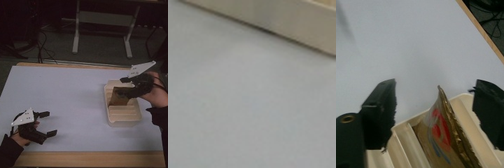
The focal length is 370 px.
What is the depth value of the spot at pixel (323,119)? Use cm. Just the number. 28.0
What is the depth value of the spot at pixel (302,134)? Use cm. Just the number. 26.2
What is the depth value of the rack @ (290,12)? Use cm. Just the number. 35.1
What is the depth value of the spot at pixel (312,141)? Use cm. Just the number. 25.8
What is the depth value of the spot at pixel (245,6)? Use cm. Just the number. 37.1
